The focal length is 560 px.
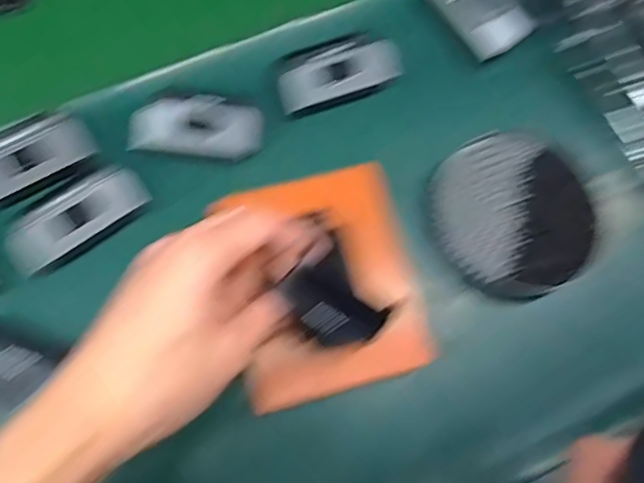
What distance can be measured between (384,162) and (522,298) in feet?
0.50

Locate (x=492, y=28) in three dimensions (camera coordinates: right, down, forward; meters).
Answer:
(0.128, -0.161, 0.427)

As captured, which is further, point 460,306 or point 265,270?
point 460,306

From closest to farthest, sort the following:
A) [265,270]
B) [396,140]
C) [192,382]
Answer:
[192,382], [265,270], [396,140]

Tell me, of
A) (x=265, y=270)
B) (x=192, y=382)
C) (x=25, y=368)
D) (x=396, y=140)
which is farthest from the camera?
(x=396, y=140)

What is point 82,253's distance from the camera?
1.248 feet

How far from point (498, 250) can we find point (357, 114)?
15.4cm

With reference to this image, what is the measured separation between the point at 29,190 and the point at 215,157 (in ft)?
0.41

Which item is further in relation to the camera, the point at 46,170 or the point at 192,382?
the point at 46,170

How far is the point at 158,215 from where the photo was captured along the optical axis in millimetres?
411

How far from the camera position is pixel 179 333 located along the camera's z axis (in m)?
0.24

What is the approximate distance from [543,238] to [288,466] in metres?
0.23

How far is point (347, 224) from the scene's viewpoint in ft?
1.22

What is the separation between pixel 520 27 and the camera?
0.42 metres

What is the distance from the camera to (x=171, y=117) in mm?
379

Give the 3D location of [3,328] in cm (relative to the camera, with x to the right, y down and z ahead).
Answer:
(-20.5, 5.6, 35.5)

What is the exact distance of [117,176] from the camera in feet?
1.20

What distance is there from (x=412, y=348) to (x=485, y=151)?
15.4 cm

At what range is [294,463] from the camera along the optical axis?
0.38 meters

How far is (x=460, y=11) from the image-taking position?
42.8cm

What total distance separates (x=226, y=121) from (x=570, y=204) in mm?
244

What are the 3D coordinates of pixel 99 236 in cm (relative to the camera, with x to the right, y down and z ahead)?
(-15.1, -0.4, 37.7)

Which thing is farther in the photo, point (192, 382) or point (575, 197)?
point (575, 197)
